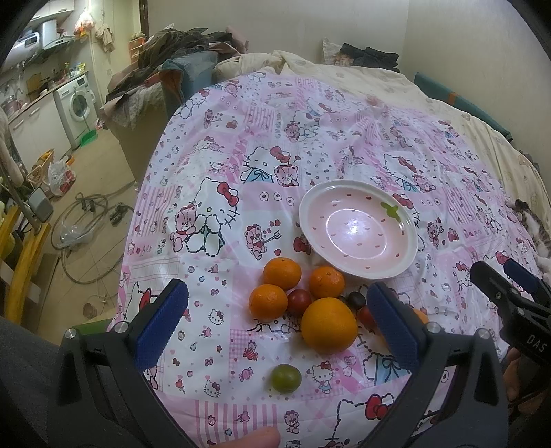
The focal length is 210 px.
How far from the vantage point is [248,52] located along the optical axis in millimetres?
1086

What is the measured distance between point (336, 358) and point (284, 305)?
8.7 cm

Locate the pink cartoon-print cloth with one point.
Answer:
[240,145]

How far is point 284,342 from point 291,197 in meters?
0.225

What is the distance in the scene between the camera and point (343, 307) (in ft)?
0.660

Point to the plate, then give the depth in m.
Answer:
(410, 255), 0.267 m

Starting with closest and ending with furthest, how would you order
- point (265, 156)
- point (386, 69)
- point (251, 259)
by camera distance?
1. point (251, 259)
2. point (265, 156)
3. point (386, 69)

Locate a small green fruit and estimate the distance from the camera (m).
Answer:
[285, 378], 0.160 m

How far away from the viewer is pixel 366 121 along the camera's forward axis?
539 millimetres

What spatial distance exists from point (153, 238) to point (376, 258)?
0.340 meters

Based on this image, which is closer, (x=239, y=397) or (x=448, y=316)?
(x=239, y=397)

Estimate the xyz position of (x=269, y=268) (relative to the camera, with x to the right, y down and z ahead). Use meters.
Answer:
(-0.008, 0.055, 0.244)

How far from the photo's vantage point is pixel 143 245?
0.955ft

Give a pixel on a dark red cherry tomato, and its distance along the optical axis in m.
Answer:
(299, 302), 0.225 m

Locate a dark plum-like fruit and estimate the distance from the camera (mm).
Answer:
[356,300], 237 mm

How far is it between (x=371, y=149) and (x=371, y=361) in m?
0.477

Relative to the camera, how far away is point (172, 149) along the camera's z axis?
0.391 meters

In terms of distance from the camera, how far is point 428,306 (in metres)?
0.222

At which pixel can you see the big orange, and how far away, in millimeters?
(329,325), 183 millimeters

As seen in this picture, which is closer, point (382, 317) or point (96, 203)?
point (382, 317)

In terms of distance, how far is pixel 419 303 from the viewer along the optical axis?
0.751ft

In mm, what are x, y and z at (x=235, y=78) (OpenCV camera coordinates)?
(-132, -451, 555)

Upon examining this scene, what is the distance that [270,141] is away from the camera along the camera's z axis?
0.464 metres
